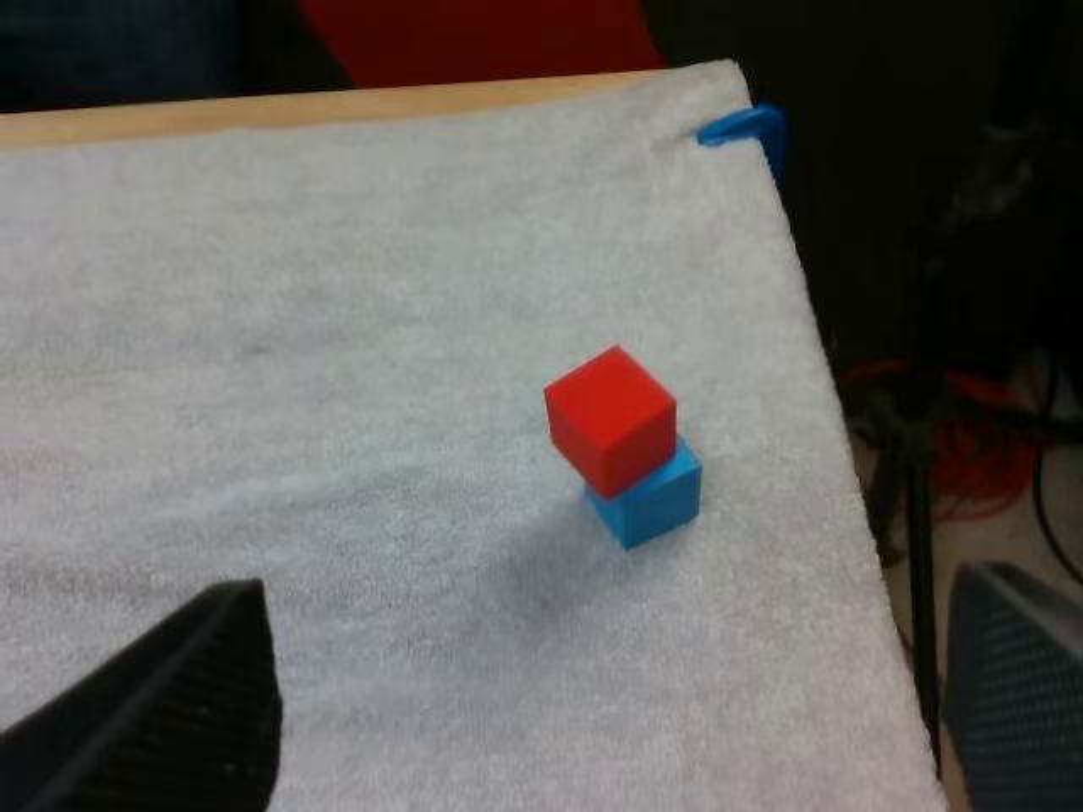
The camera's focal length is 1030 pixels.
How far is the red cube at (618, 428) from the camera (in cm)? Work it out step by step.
Physical size ≈ 5.0 cm
Opposite edges: (579, 368), (647, 472)
Apparent size = sqrt((647 - 579)^2 + (472 - 368)^2) = 124 px
Depth = focal length * physical size / apparent size = 1030 * 5.0 / 124 = 41.5 cm
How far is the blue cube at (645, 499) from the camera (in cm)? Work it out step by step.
Physical size ≈ 4.8 cm
Opposite edges: (605, 521), (702, 469)
Apparent size = sqrt((702 - 605)^2 + (521 - 469)^2) = 110 px
Depth = focal length * physical size / apparent size = 1030 * 4.8 / 110 = 44.9 cm
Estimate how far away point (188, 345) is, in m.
0.528
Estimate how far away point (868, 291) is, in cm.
119.2
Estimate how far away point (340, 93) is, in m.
0.644
